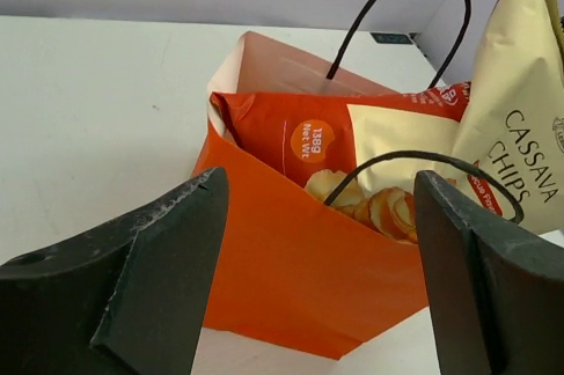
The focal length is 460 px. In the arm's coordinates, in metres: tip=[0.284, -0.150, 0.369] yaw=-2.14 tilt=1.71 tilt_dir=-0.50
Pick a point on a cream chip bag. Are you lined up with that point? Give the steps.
Cream chip bag: at (556, 153)
Where the gripper would land if lowered straight down: below the picture
Gap right in the picture ≈ 0.153 m
Gap up in the picture ≈ 0.087 m
Picture right, in the arm's axes = (cos(yaw), sin(yaw)) = (cos(-2.14), sin(-2.14)) = (-0.539, -0.842)
Picture up, in the arm's axes = (-sin(yaw), cos(yaw)) = (0.842, -0.539)
Move = gap right × picture right + gap up × picture up = 0.153 × (-0.539, -0.842) + 0.087 × (0.842, -0.539) = (-0.009, -0.176) m
Target = tip + move = (0.284, -0.150) + (-0.009, -0.176) = (0.275, -0.326) m
Length of the move = √((-0.009)² + (-0.176)²) = 0.176 m
Lined up (within 0.02 m)? 0.176 ≥ 0.02, so no
